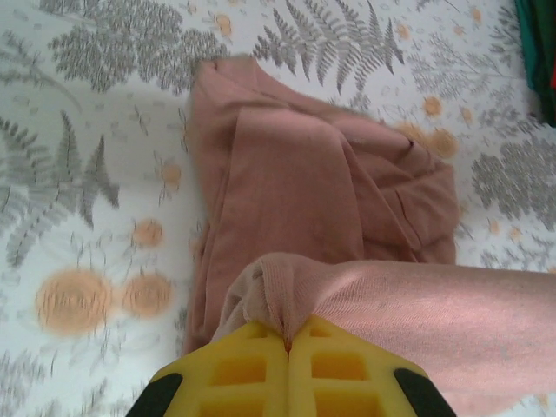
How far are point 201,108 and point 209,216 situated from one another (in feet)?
0.261

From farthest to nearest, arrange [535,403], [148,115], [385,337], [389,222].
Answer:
[535,403]
[389,222]
[148,115]
[385,337]

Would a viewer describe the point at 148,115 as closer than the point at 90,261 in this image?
No

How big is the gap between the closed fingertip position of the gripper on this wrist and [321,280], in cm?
1.7

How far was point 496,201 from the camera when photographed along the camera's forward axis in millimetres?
341

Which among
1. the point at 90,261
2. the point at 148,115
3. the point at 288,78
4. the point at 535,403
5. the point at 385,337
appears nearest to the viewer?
the point at 385,337

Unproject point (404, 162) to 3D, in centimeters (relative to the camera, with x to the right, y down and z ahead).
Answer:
(10.5, -4.0, 28.7)

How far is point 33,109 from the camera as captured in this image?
0.212m

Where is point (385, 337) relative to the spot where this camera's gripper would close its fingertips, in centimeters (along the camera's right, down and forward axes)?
(3.7, 1.4, 3.3)

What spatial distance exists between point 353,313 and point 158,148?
0.585ft

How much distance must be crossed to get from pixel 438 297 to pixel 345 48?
0.257 m

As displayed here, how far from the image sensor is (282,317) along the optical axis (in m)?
0.084

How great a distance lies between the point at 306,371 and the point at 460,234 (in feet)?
0.989

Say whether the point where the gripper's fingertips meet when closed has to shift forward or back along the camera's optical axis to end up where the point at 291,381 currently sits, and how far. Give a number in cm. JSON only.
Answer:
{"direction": "back", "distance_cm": 3.3}

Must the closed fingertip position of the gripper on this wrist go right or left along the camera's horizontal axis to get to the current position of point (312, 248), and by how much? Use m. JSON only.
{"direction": "right", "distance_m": 0.020}

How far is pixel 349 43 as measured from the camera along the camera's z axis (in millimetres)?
310

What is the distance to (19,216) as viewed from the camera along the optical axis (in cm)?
20.0

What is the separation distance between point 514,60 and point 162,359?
47.4 centimetres

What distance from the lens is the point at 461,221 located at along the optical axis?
320 millimetres

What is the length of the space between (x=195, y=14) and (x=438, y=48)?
247 mm

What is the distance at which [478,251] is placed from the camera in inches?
12.63

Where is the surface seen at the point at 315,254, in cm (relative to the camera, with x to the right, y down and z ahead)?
(2.4, 3.1, 23.7)

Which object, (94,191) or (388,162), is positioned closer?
(94,191)

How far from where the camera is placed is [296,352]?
71 mm

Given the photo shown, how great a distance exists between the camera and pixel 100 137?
22.3 centimetres

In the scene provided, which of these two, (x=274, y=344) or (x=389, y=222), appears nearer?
(x=274, y=344)

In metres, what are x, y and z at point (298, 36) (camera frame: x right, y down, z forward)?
(0.015, -0.149, 0.291)
